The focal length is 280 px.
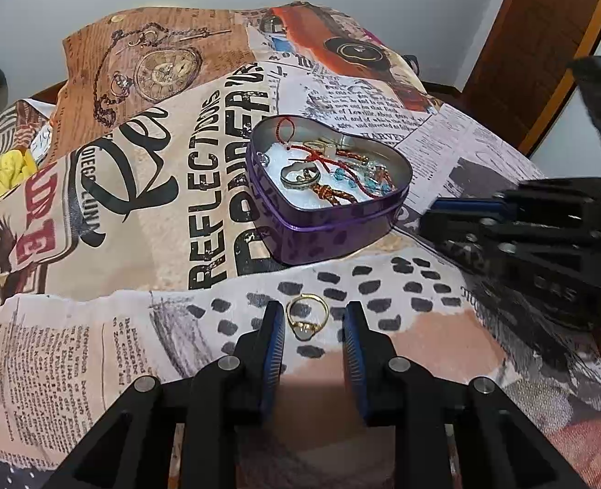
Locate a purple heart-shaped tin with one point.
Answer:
[338,232]

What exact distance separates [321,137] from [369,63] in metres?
0.502

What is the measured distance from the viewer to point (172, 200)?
0.555ft

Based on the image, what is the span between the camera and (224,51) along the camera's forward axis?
0.387 meters

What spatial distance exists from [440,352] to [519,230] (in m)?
0.068

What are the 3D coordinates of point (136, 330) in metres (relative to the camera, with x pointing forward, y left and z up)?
(0.111, 0.076, -0.040)

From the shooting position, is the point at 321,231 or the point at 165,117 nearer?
the point at 321,231

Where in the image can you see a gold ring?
(307, 313)

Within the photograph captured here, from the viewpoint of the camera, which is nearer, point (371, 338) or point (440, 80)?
point (371, 338)

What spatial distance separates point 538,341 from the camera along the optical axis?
0.331ft

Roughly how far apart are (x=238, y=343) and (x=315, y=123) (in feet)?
0.477

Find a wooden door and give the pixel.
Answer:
(545, 35)

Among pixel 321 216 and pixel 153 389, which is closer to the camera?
pixel 153 389

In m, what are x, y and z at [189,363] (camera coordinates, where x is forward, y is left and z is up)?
(0.101, 0.045, -0.048)

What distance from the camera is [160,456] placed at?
2.04 inches

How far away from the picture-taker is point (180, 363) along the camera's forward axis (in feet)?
0.333

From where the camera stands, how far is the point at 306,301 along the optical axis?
0.125 meters

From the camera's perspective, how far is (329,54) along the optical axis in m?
0.523

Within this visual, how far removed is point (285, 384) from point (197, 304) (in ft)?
0.175

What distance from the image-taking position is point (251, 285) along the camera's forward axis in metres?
0.124
